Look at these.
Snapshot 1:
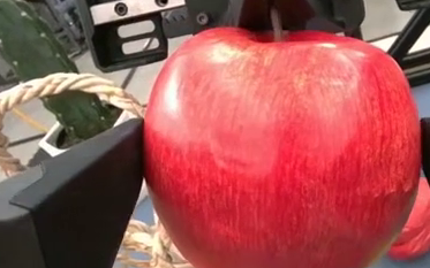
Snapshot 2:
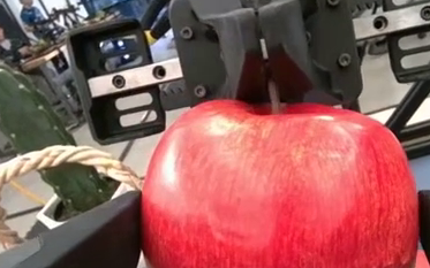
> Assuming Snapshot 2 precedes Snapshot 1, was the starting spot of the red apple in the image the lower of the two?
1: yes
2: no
1
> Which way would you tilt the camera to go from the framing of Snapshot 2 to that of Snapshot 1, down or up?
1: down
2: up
1
